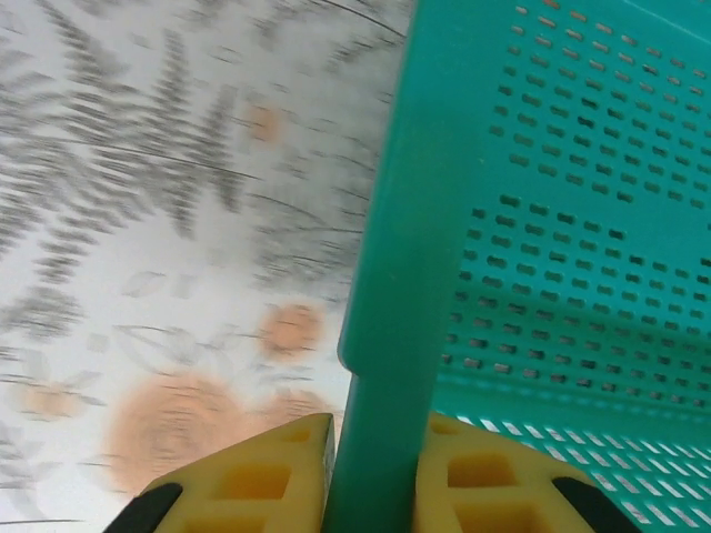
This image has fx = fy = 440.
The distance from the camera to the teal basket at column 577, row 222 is 0.17 m.
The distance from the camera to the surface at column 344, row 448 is 0.06 m.
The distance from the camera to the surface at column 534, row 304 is 0.17 m.
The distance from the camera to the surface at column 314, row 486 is 0.06 m.
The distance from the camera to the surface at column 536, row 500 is 0.06 m.
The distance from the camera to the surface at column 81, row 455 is 0.14 m.
